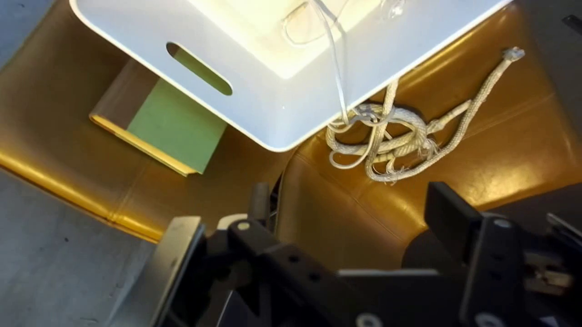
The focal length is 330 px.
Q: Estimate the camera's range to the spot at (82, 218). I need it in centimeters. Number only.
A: 52.9
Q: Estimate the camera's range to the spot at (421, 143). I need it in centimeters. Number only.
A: 60.3
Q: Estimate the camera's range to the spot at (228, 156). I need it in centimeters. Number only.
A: 51.6
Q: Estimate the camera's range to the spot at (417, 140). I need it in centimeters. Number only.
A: 60.1
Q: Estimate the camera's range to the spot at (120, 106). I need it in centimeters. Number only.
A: 39.6
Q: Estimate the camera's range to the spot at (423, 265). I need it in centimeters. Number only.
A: 77.5
